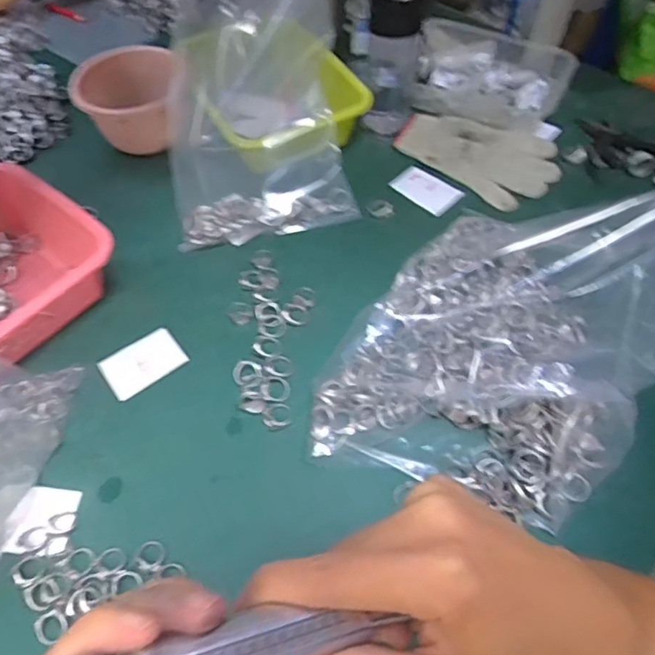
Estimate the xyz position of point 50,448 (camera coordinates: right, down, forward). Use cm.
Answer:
(-25.2, 11.0, 47.4)

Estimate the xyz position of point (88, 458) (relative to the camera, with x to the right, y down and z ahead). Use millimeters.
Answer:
(-217, 119, 475)

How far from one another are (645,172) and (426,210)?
29.4 centimetres

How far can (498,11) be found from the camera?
93.59 inches

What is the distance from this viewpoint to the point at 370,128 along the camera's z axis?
2.515 ft

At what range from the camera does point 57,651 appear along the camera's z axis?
0.152 m

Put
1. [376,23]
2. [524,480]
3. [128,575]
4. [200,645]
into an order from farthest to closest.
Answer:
[376,23], [524,480], [128,575], [200,645]

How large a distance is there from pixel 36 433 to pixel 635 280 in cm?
55.0

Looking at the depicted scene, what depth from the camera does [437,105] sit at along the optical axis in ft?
2.577

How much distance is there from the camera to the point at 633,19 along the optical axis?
1736 mm

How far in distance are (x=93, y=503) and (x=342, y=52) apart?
0.806m

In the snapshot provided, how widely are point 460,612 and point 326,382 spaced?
35.0 centimetres

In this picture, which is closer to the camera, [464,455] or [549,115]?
[464,455]

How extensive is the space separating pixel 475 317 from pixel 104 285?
39.5cm

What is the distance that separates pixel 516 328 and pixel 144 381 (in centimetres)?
36.6

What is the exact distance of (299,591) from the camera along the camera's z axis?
181mm

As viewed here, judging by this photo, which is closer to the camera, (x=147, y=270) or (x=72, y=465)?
(x=72, y=465)

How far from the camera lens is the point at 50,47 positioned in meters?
0.891

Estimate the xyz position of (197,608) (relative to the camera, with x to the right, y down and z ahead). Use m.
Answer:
(-0.040, 0.085, 0.163)

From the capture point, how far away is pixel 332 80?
0.686 meters

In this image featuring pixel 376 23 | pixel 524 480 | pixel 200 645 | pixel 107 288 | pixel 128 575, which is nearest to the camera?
pixel 200 645

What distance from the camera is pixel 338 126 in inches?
27.91

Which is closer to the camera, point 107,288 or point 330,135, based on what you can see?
point 107,288
